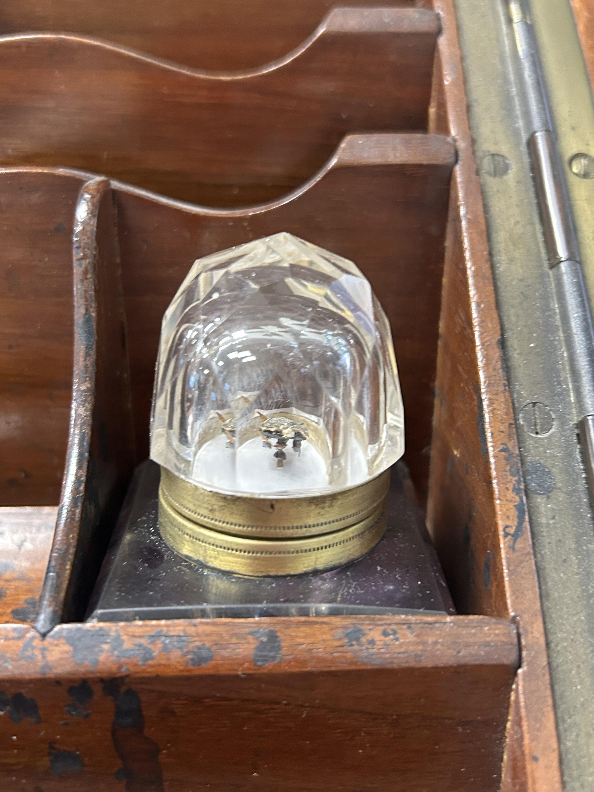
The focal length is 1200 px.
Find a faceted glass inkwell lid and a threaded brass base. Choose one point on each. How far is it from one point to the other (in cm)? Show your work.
Faceted glass inkwell lid: at (276, 375), depth ~ 19.8 cm
Threaded brass base: at (271, 527), depth ~ 17.9 cm
Difference across the image ~ 2.3 cm
Depth difference = 19.8 - 17.9 = 1.9 cm
Total distance = sqrt(difference across the image**2 + depth difference**2) = sqrt(2.3**2 + 1.9**2) = 3.0 cm
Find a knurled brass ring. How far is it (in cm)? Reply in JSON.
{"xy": [268, 549], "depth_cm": 18.0}
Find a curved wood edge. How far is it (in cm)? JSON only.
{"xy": [89, 415], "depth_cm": 18.9}
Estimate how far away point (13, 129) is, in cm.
23.1
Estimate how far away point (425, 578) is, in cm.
18.6
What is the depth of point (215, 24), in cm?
25.1
